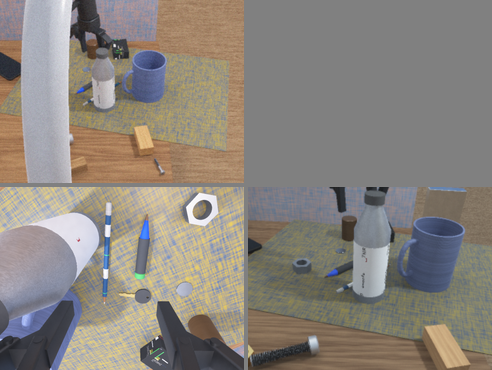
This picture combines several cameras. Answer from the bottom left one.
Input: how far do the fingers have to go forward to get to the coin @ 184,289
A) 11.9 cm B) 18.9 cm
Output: A
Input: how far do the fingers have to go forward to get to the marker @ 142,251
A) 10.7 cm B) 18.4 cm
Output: A
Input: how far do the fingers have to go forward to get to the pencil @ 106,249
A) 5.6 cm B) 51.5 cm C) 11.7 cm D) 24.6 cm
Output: C
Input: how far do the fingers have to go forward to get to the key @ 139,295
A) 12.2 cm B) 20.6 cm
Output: A
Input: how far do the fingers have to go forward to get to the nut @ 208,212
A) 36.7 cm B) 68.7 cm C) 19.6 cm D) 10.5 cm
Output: D
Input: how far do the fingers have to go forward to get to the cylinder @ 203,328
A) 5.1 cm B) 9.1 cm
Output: B
